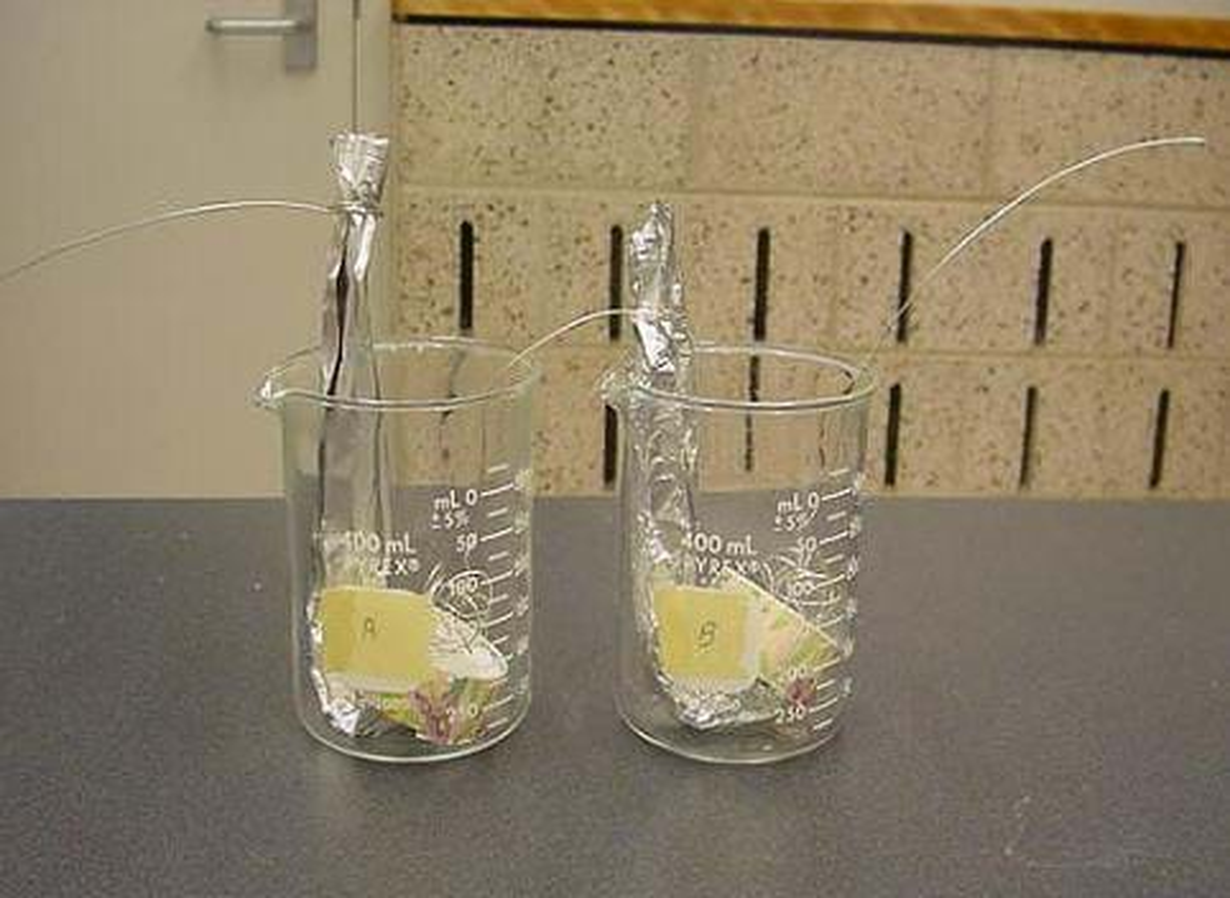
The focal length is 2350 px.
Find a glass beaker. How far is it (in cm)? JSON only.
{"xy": [412, 549], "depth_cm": 71.7}
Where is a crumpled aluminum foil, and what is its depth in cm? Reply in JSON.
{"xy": [348, 424], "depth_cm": 71.4}
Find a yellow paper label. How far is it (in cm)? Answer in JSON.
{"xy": [376, 636], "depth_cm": 70.1}
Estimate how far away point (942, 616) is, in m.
0.86
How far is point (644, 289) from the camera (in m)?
0.73
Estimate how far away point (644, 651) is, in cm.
74.2
